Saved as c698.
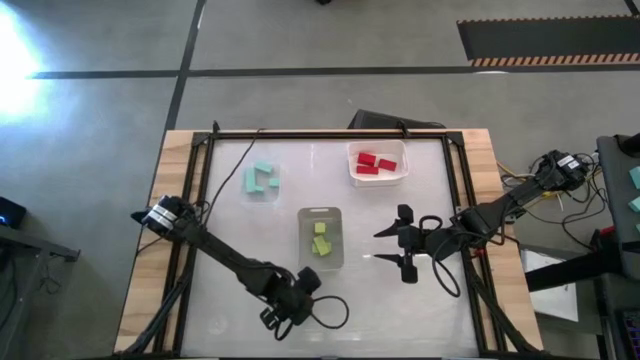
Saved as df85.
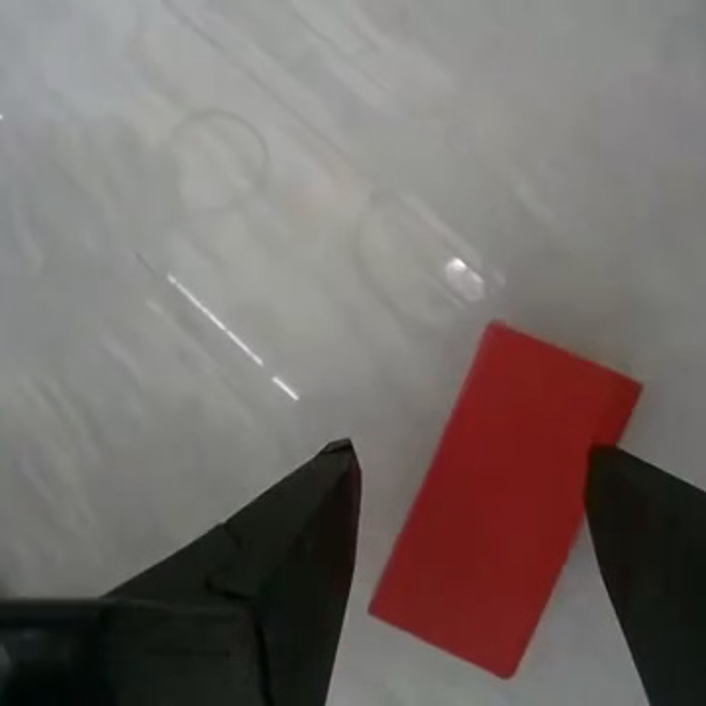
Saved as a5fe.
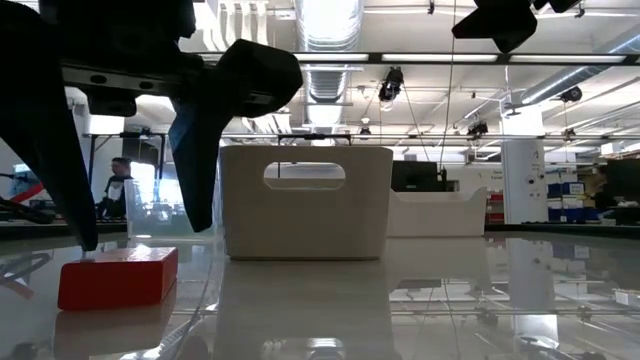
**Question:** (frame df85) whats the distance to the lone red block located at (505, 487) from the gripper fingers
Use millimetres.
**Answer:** 9

